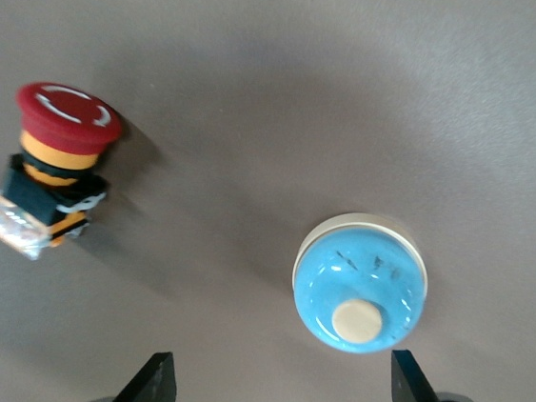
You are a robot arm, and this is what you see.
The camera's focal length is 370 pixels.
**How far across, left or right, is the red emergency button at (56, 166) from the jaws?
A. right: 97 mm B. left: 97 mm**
B.

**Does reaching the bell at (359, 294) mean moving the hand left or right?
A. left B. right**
B.

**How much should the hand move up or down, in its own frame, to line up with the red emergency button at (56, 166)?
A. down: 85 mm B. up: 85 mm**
B.

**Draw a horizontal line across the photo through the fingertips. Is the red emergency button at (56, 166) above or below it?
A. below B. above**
B.

